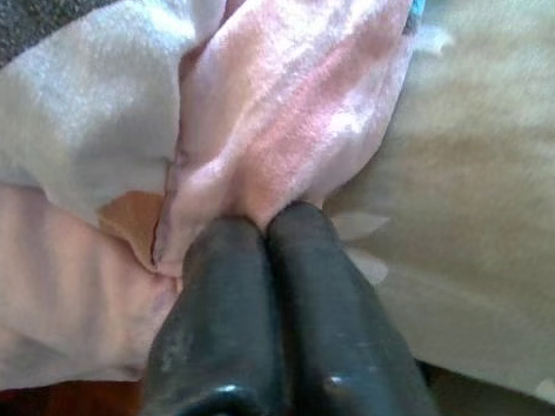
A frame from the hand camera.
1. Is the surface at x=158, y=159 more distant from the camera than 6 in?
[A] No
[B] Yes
[A]
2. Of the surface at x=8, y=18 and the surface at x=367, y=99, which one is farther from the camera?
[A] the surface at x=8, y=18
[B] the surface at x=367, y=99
[B]
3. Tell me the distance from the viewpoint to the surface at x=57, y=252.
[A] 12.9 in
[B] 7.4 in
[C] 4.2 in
[C]
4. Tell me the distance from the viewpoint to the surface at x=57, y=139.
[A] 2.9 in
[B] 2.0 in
[A]
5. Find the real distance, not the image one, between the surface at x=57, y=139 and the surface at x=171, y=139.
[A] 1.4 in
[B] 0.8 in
[B]
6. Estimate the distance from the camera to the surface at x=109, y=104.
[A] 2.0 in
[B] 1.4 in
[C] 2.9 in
[C]
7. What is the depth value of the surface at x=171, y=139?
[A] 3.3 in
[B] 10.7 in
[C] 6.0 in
[A]
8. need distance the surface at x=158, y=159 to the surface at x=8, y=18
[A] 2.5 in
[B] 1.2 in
[B]
